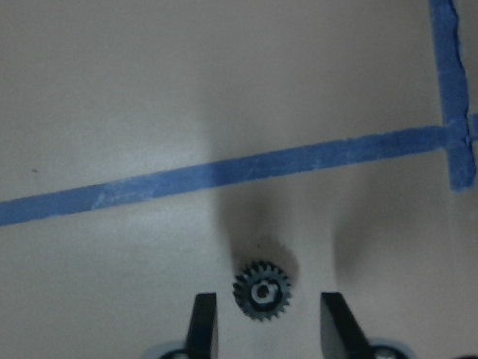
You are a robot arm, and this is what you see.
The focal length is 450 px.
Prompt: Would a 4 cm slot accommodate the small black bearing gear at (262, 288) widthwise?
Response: yep

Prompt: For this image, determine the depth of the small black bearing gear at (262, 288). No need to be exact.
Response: Close to 7 in.

